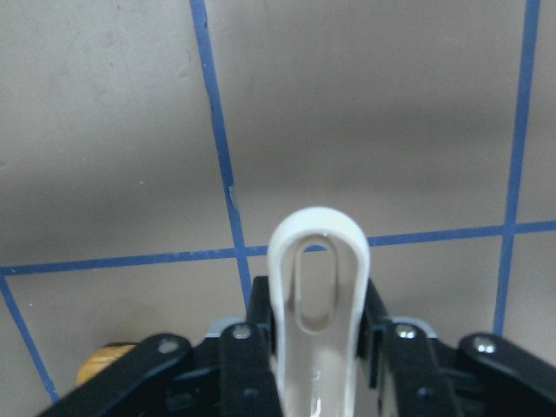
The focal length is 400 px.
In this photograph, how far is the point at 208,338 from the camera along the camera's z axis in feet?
0.380

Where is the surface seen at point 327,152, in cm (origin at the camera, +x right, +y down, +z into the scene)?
(3.8, -4.5, 33.0)

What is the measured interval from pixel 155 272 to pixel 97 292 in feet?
0.205

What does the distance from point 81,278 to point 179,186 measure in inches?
5.42

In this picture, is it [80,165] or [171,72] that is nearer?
[171,72]

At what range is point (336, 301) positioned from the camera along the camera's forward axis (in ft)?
0.493

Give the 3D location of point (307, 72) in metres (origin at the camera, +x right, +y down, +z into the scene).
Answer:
(0.019, -0.104, 0.309)

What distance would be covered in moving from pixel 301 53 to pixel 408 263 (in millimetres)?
203

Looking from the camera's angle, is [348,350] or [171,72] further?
[171,72]

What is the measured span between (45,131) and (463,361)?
1.141 feet

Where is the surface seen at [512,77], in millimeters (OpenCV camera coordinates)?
(176, -99, 306)

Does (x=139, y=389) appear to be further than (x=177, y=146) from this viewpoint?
No

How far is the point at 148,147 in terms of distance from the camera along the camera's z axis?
333 mm

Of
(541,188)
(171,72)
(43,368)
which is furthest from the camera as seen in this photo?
(43,368)

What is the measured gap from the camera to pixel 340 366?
0.155 meters

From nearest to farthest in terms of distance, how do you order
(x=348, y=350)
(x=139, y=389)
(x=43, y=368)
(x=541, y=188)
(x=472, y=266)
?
1. (x=139, y=389)
2. (x=348, y=350)
3. (x=541, y=188)
4. (x=472, y=266)
5. (x=43, y=368)

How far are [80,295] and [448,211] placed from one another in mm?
349

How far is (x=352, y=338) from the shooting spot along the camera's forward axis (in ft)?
0.464

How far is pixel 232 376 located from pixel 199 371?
0.058 feet

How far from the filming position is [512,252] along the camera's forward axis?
1.182 feet

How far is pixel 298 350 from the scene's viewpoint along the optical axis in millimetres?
156

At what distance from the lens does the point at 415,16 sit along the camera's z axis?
294 mm

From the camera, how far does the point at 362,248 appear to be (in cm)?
13.2
